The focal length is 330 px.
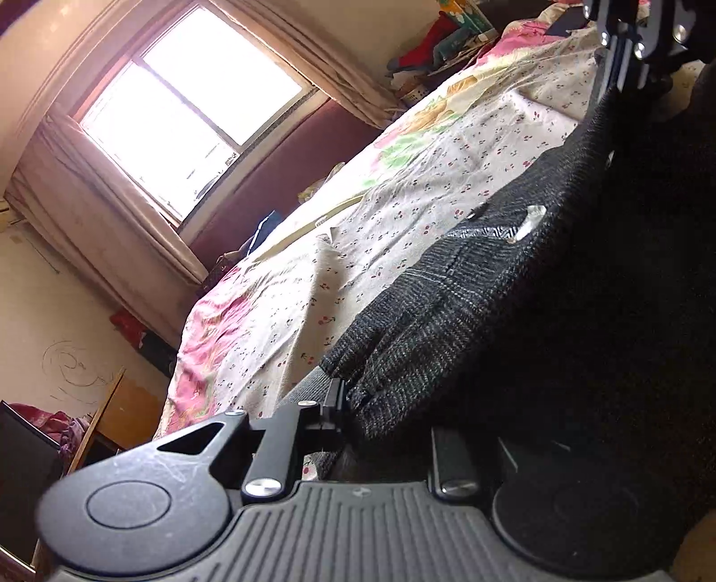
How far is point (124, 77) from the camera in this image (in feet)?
5.194

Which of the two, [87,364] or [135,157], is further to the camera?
[135,157]

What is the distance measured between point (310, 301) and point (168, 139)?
7.806 feet

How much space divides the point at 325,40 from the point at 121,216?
5.843ft

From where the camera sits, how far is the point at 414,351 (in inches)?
4.57

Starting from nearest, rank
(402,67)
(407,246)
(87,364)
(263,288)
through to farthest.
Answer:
(407,246) < (263,288) < (87,364) < (402,67)

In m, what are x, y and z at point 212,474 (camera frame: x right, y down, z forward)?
(-0.033, 0.037, 0.063)

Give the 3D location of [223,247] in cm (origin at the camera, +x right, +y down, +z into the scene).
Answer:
(-87.2, -40.6, 199.7)

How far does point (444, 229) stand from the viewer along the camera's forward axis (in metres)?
0.349

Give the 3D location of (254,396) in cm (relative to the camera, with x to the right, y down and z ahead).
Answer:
(-11.7, 9.5, 35.1)

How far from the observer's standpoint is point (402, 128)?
34.63 inches

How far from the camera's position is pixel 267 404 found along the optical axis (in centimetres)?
31.9

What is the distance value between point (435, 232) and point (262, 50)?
2.290 m

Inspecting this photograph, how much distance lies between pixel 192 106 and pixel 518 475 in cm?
262.8

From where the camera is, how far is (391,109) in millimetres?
1864

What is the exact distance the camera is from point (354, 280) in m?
0.400

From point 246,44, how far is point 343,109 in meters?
0.952

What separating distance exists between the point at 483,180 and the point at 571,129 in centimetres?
13.2

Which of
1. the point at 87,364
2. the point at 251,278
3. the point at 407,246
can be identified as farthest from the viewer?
the point at 87,364

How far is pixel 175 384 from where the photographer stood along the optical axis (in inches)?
31.16

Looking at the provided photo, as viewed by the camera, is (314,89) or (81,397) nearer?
(81,397)

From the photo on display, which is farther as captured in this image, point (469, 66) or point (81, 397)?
point (81, 397)

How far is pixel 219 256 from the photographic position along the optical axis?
1993mm
